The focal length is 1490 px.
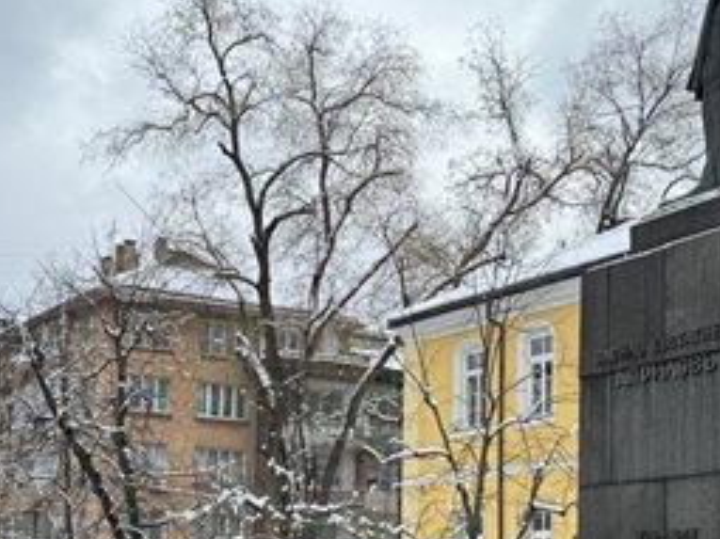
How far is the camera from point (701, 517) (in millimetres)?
8684

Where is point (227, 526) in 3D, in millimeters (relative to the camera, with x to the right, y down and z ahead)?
(-3385, 6549, 37735)

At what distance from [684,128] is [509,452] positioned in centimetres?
1270

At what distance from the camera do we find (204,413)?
190 ft

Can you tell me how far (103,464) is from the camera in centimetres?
3605

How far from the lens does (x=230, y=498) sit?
31415mm

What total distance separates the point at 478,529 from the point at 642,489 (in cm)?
1953

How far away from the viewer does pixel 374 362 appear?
34.1 m

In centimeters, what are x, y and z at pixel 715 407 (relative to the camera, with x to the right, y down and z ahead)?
(210, 82, 877)

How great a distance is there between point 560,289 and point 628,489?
23.9m

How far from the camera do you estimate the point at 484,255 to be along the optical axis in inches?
1344

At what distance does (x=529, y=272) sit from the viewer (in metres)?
34.0

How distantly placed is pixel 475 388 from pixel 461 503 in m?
3.77

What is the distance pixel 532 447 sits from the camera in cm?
3215

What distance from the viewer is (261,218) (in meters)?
34.5

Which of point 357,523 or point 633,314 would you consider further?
point 357,523

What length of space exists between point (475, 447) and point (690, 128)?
41.5ft

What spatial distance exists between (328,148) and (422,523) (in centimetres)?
930

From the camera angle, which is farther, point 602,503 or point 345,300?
point 345,300

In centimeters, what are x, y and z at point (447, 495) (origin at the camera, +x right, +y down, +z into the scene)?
(207, 534, 3506)

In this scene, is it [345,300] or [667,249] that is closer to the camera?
[667,249]
